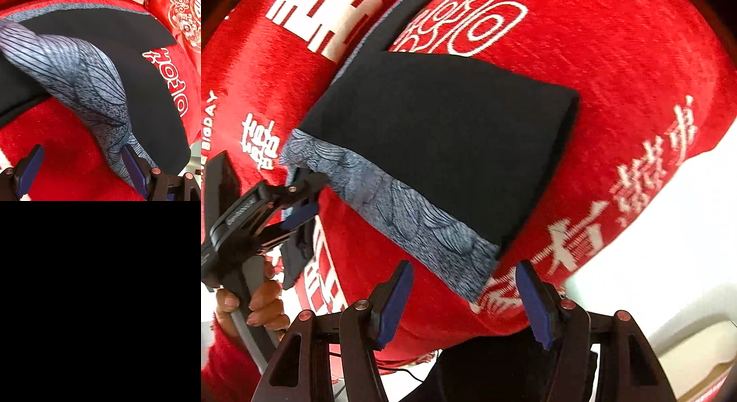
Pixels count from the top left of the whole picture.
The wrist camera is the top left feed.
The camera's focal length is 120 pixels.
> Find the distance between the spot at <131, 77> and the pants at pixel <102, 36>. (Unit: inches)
2.9 inches
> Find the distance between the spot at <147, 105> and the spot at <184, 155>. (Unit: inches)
6.3 inches
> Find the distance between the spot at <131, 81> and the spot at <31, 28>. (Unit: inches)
6.2 inches
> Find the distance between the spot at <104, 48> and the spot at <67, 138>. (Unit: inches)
4.9 inches
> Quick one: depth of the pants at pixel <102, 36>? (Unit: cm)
16.8 centimetres
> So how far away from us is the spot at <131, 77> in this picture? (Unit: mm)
166 millimetres
